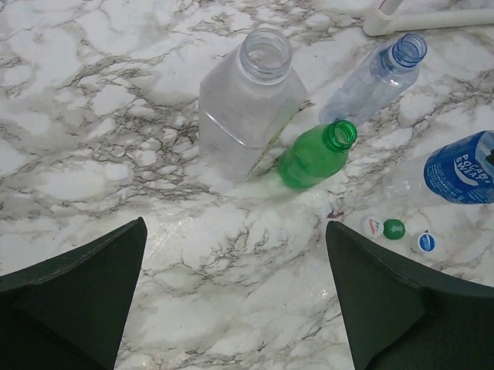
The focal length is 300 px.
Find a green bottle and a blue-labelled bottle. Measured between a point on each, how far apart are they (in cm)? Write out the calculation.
Green bottle: pixel (318, 154), depth ≈ 30.8 cm
Blue-labelled bottle: pixel (455, 173), depth ≈ 28.7 cm
Offset across the image ≈ 12.9 cm
Depth offset = 30.8 − 28.7 = 2.1 cm
Straight-line distance = √(offset across the image² + depth offset²) = √(12.9² + 2.1²) = 13.1 cm
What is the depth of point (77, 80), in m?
0.415
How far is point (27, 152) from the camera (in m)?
0.389
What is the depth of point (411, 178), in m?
0.364
